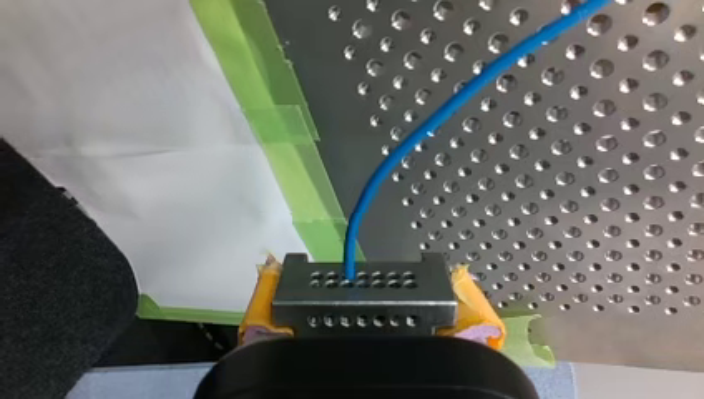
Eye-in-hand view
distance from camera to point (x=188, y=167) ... 0.361 metres
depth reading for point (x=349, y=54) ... 0.249 metres
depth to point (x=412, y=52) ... 0.238 metres
